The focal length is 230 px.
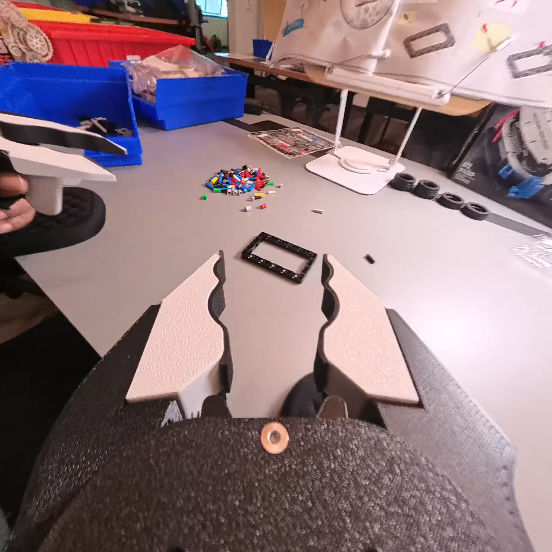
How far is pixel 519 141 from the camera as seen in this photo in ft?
1.439

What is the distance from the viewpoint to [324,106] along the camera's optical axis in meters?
1.740

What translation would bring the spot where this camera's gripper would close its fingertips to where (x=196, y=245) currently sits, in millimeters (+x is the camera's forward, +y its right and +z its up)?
(160, -107, 27)

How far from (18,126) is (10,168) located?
0.220ft

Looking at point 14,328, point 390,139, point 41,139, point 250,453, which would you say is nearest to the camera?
point 250,453

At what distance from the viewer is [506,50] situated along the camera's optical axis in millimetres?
325

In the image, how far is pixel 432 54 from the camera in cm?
35.1

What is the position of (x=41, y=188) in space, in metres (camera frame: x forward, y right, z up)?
(0.202, -0.205, 0.077)

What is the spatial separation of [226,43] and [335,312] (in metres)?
6.640

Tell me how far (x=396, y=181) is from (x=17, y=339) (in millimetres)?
672

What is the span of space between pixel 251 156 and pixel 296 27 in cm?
22.9

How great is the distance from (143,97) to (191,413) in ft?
2.538

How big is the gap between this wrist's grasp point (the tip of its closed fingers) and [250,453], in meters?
0.117

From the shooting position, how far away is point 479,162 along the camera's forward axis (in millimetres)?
498

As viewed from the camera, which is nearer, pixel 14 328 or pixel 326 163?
pixel 326 163

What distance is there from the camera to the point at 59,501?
4.4 cm

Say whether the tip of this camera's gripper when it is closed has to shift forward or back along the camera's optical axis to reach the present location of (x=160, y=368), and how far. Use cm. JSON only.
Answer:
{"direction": "back", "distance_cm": 8.5}

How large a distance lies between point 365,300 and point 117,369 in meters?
0.089

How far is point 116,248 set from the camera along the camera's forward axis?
292mm

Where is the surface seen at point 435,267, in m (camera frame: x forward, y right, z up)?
(0.332, 0.229, 0.013)

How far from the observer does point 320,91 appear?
161.6cm

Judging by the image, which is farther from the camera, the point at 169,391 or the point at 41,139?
the point at 41,139

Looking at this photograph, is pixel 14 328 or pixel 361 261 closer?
pixel 361 261

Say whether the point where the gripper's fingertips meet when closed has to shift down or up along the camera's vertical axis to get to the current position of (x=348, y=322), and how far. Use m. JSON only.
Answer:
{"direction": "down", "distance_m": 0.031}

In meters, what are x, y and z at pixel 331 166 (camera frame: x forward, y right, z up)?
(0.528, 0.127, 0.250)

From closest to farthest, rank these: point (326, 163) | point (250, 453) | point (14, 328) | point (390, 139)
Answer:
point (250, 453) < point (326, 163) < point (14, 328) < point (390, 139)

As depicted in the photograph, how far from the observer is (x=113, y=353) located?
0.236ft
